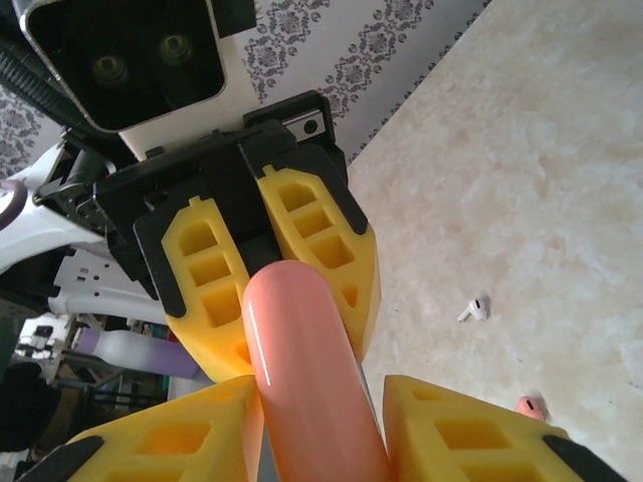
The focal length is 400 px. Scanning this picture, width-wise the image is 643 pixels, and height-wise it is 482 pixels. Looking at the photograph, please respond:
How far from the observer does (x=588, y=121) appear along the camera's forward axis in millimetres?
378

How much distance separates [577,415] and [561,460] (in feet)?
1.01

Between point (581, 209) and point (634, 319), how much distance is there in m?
0.11

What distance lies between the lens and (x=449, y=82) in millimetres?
565

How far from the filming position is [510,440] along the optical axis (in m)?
0.06

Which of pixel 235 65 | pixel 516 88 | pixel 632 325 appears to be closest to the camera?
pixel 235 65

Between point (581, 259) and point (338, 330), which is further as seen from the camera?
point (581, 259)

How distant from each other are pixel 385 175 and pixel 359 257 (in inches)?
20.06

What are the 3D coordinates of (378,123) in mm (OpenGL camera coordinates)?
(104, 226, -728)

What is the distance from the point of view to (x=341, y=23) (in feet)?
1.98

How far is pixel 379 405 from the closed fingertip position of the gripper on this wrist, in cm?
39.5

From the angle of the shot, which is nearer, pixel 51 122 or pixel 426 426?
pixel 426 426

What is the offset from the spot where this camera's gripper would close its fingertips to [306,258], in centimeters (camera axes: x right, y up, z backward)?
(-0.5, 3.1, -2.2)

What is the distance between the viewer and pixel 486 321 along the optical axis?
1.267ft

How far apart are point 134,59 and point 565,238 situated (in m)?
0.37

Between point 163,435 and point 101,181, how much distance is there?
9.8 centimetres

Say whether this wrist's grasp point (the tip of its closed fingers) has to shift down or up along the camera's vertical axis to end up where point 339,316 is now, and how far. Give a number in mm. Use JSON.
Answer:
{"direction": "up", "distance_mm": 20}

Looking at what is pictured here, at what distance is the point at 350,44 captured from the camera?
0.63m

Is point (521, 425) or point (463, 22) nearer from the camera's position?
point (521, 425)

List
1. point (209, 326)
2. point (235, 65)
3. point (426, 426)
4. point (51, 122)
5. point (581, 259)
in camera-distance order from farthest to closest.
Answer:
point (51, 122) > point (581, 259) > point (235, 65) > point (209, 326) > point (426, 426)

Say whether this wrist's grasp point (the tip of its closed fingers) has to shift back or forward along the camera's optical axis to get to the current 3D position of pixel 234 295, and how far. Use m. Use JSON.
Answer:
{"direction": "forward", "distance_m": 0.019}

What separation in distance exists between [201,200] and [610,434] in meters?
0.33

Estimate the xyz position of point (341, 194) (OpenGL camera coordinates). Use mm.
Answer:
(6, 16, -126)

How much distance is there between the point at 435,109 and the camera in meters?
0.57

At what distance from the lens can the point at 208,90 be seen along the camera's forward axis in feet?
0.40

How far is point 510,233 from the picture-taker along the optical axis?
0.40 m

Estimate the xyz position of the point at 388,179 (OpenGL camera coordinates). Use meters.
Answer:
(0.100, 0.099, -0.594)
